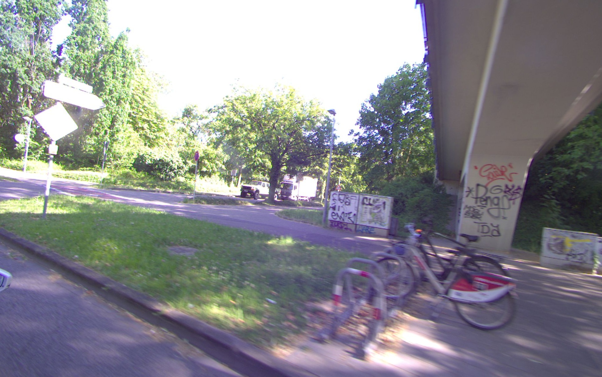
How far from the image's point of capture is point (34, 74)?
1116 inches

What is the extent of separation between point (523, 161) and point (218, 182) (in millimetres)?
35541

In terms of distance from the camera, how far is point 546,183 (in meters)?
16.6

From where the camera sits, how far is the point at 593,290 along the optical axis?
20.8 feet

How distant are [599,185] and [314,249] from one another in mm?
16516

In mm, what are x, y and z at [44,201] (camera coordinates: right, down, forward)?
(-8305, 135, 9977)

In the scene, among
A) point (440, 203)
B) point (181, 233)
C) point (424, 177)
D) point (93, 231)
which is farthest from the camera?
point (424, 177)

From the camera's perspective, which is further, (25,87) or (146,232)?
(25,87)

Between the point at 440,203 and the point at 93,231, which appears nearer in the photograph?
the point at 93,231

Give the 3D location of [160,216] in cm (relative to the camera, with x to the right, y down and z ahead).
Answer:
(-443, 60, 967)

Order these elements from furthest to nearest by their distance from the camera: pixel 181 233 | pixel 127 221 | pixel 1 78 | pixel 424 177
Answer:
pixel 1 78
pixel 424 177
pixel 127 221
pixel 181 233

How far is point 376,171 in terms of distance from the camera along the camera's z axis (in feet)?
69.5

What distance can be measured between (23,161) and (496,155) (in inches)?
1429

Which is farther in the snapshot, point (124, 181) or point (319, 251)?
point (124, 181)

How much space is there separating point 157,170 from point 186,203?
53.6 feet

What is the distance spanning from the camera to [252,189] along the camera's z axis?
34516 millimetres

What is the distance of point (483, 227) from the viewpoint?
35.1 feet

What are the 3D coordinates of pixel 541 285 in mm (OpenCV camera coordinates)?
(4866, 1721, 6289)

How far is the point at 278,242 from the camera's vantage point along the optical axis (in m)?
6.96

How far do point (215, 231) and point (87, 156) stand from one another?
30605 mm

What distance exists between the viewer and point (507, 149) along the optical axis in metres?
8.75

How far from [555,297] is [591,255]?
4.24 metres

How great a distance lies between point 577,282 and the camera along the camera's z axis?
690 cm
